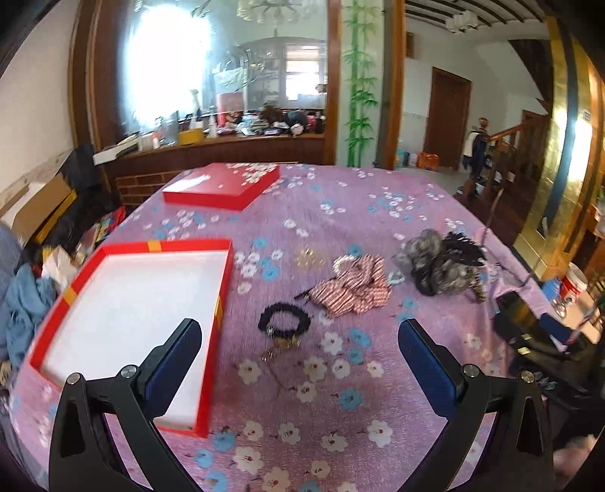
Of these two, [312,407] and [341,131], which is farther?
[341,131]

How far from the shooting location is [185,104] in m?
0.87

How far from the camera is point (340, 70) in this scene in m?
0.66

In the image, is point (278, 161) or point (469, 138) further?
point (469, 138)

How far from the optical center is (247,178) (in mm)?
533

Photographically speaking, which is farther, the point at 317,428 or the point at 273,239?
the point at 273,239

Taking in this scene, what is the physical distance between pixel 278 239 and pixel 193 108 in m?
0.92

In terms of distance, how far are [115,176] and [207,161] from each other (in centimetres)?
62.1

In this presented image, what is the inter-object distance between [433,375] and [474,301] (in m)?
0.29

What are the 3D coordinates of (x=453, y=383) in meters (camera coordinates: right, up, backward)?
(0.051, -0.044, -0.056)

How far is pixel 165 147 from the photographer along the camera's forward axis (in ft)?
2.57

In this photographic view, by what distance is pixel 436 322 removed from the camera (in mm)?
246

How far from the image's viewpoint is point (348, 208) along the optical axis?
0.49 m

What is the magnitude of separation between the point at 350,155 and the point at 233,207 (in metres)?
0.73

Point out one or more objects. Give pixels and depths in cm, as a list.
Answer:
- flowered cloth [378,212]: 48.1 cm

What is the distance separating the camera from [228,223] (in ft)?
1.41

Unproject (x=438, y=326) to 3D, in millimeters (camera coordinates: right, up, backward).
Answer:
(170, -89, -240)

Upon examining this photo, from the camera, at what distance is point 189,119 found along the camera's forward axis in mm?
813
